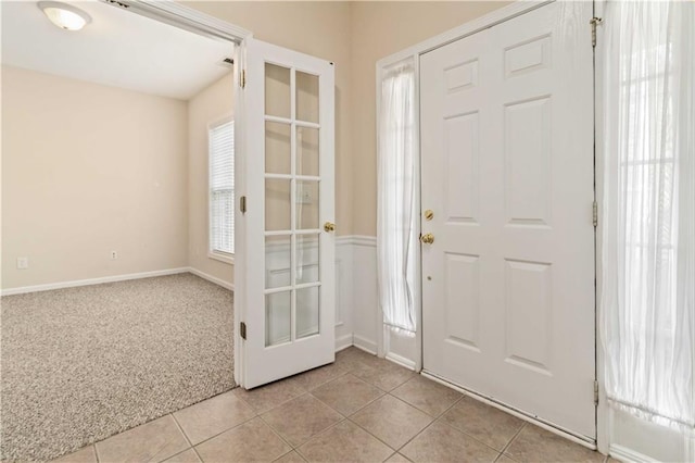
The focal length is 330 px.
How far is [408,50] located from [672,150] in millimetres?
1569

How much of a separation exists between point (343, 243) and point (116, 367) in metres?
1.83

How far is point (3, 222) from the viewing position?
163 inches

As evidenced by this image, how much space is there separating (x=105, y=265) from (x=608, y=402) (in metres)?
5.82

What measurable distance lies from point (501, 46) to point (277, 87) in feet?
4.43

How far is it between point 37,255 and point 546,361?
5767 mm

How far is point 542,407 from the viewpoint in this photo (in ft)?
5.60

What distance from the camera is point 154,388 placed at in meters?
2.05

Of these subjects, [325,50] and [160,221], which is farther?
[160,221]

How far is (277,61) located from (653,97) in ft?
6.39

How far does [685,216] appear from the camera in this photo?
1.28 metres

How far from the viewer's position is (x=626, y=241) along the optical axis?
1.44 metres

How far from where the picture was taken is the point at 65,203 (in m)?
4.55

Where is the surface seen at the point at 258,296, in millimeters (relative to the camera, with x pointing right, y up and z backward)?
(-557, -407, -2086)

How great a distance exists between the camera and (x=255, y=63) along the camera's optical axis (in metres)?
2.03

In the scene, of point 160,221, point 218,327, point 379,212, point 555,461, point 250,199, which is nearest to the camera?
point 555,461

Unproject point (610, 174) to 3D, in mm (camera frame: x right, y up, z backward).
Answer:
(1174, 254, -1478)

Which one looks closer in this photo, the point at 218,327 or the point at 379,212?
the point at 379,212

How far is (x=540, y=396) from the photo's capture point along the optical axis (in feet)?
5.62

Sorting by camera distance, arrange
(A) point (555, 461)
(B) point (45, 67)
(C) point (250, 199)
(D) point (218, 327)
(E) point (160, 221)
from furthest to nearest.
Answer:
(E) point (160, 221) > (B) point (45, 67) > (D) point (218, 327) > (C) point (250, 199) > (A) point (555, 461)

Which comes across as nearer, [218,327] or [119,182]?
[218,327]

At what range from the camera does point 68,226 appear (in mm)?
4590

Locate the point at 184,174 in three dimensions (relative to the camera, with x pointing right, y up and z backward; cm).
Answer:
(-272, 95, -552)
